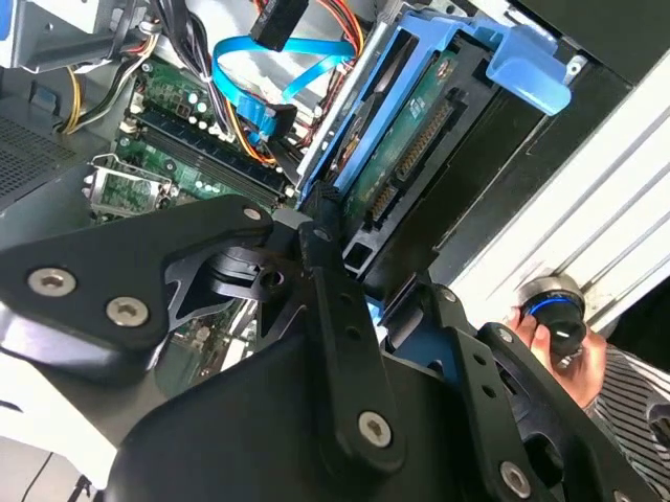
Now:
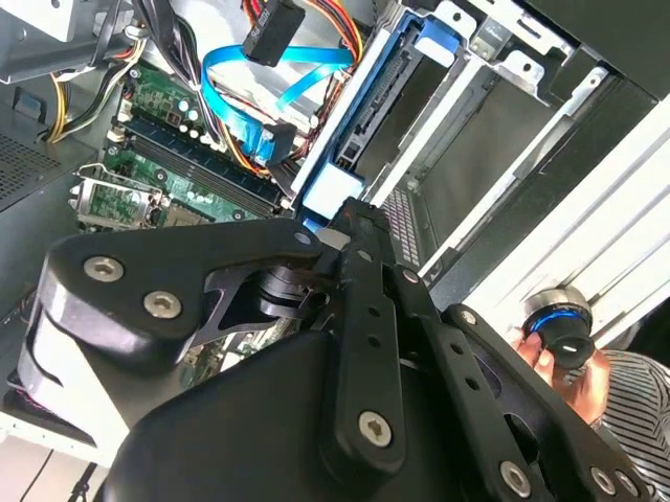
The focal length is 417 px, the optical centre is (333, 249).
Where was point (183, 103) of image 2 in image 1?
[193, 95]
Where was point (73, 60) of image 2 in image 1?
[94, 52]
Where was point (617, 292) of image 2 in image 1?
[608, 280]
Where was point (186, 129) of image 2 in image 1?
[195, 120]
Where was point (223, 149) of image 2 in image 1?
[231, 139]
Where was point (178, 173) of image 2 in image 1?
[187, 163]
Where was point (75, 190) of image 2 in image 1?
[89, 180]
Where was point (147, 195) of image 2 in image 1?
[157, 184]
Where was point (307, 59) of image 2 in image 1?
[310, 50]
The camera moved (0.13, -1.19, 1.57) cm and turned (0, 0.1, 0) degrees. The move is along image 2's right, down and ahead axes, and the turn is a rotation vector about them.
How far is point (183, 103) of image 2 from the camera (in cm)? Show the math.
Match in image 1: (193, 95)
Lens distortion: small
Corrected for the turn = (193, 95) rotated by (0, -0.1, 0) degrees = (192, 95)
Shift in x = 192 - 183 = 9 px, too small to triangulate
Depth ~ 32.1 cm
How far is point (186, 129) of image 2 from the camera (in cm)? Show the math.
Match in image 1: (195, 120)
Lens distortion: small
Corrected for the turn = (195, 120) rotated by (0, -0.1, 0) degrees = (194, 120)
Shift in y = 120 - 129 = -9 px, too small to triangulate
Depth ~ 32.9 cm
